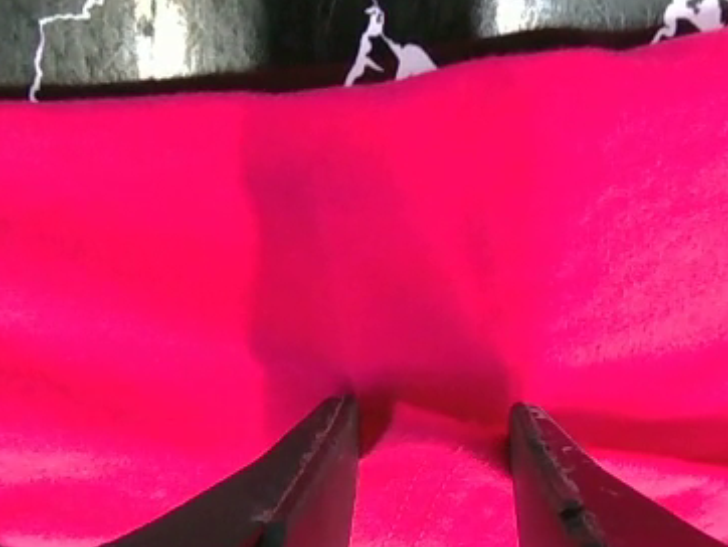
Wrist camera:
closer one? point x=455, y=362 / point x=300, y=465
Answer in JSON. Answer: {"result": "point x=300, y=465"}
Camera-to-point x=360, y=139 range? [cm] Answer in JSON. Answer: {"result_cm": 12.9}
What's the range from the camera to point x=710, y=306? [cm] Answer in JSON. Answer: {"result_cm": 14.3}
Estimate the distance between the camera and point x=704, y=268. [cm] Answer in JSON. Answer: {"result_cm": 14.0}
Estimate the distance between the camera and point x=184, y=417. [cm] Answer in JSON. Answer: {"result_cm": 15.2}
So how far away from us is point x=1, y=220 in this picture? [cm] Answer in JSON. Answer: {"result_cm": 13.5}
